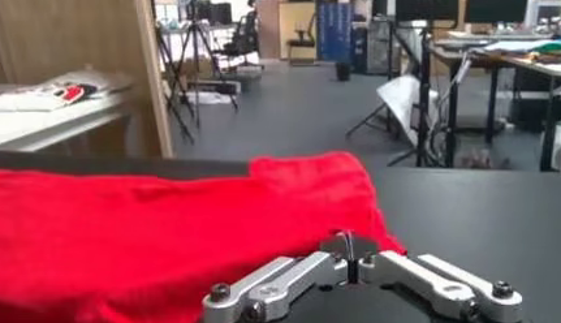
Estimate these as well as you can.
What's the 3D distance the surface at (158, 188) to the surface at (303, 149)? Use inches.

roughly 108.9in

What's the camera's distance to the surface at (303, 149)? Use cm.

roughly 320.2cm

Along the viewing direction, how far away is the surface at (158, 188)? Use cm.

roughly 45.6cm

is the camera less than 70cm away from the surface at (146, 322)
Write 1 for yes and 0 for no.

1

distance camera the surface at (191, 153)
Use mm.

roughly 3278mm

